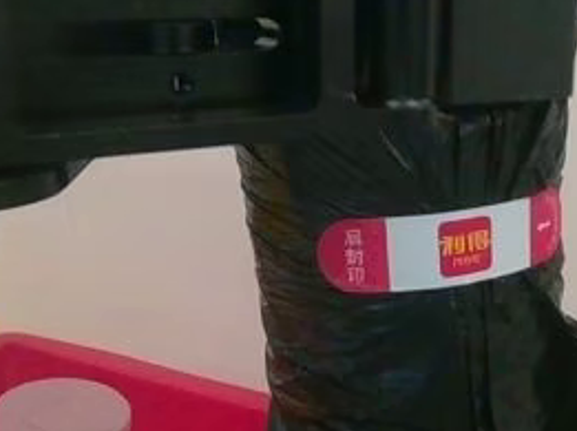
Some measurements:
How long would the red-and-white sticker at [418, 253] be if I held it up to a ruler? Report lengths in cm. Roughly is fine. Just the number.
3

Depth to the red-and-white sticker at [418, 253], please. Report lengths in cm. Roughly is fine. Just the number.
11

What's the camera depth reading for the garbage bag at [438, 414]? Report lengths in cm. Roughly is fine. Just the number.
12

